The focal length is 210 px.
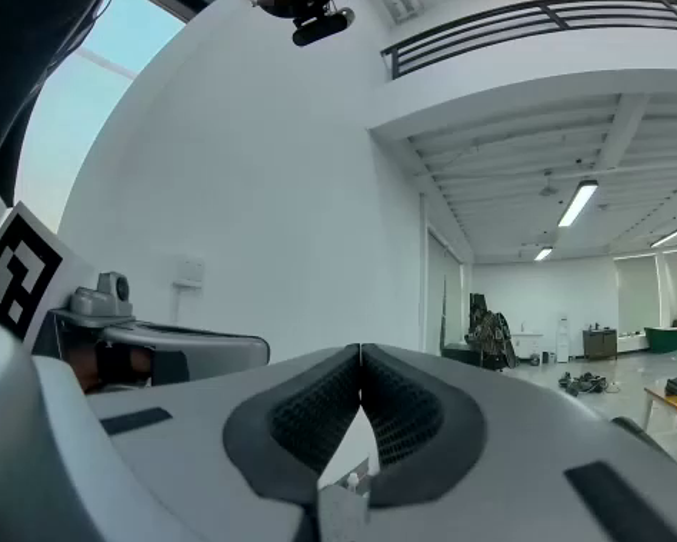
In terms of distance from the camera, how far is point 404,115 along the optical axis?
112.3 centimetres

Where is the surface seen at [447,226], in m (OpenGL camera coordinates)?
(1.716, 0.668, -3.076)

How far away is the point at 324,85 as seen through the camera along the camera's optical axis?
0.959m

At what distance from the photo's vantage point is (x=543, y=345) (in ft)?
12.670

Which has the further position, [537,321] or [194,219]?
[537,321]

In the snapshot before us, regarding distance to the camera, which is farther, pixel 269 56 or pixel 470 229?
pixel 470 229

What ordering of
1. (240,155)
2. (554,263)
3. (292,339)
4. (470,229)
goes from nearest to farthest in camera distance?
1. (240,155)
2. (292,339)
3. (470,229)
4. (554,263)

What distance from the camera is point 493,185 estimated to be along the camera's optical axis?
2012 millimetres

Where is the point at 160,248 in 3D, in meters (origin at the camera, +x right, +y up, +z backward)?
(-0.495, 0.048, -0.515)

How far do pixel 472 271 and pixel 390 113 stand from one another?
5.284m

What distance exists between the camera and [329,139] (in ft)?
3.322

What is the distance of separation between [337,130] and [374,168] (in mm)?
417

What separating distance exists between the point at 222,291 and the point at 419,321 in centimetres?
179.7

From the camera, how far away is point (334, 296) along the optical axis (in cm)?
106.3

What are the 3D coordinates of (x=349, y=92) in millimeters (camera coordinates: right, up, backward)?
(47, 1170, -1133)

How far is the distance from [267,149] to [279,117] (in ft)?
0.574

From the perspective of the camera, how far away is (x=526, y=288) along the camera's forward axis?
4.292 metres

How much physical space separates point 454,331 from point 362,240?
4151 millimetres

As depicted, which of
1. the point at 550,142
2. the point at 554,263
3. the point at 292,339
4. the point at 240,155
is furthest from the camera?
the point at 554,263

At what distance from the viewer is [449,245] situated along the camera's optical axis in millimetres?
3562

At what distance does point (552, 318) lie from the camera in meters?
3.833

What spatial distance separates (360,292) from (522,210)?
298.1cm
